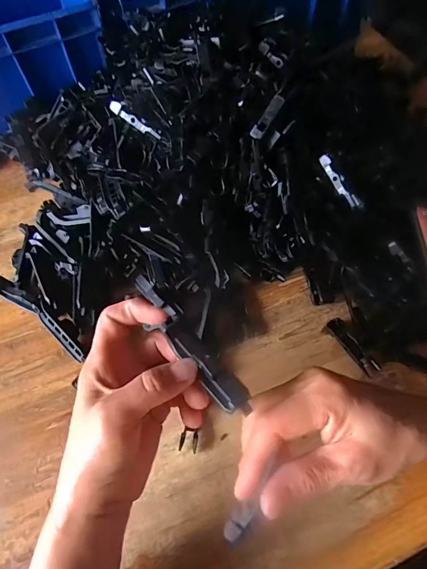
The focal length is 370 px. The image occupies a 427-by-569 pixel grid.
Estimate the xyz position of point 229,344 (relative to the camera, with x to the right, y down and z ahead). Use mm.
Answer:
(14, 53, 328)

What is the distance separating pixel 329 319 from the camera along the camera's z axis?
34.0 centimetres

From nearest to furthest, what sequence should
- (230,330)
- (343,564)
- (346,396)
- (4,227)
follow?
(346,396)
(343,564)
(230,330)
(4,227)

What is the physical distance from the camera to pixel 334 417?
201mm

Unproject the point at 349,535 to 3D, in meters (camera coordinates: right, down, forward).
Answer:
(0.096, 0.178, 0.264)

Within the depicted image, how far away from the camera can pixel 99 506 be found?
0.205m

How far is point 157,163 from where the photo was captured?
0.335 meters

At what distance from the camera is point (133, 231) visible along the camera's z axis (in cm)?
31.9

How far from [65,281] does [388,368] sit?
0.957 feet

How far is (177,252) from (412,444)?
218mm

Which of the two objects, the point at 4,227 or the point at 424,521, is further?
the point at 4,227

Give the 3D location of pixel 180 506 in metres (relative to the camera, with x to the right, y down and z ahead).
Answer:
(-0.025, 0.166, 0.279)

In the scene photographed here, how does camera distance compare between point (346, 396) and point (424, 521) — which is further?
point (424, 521)

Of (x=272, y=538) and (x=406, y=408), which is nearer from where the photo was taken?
(x=406, y=408)

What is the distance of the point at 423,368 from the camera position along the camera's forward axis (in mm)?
315

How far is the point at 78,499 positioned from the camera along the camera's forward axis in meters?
0.202

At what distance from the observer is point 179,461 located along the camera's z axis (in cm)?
29.3

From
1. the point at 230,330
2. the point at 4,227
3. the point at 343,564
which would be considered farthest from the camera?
the point at 4,227

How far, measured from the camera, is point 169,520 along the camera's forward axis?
27.5cm

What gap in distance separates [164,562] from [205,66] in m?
0.393

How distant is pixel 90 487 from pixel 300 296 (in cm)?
23.5

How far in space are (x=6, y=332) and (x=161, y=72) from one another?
28.6 cm

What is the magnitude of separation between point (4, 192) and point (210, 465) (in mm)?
365
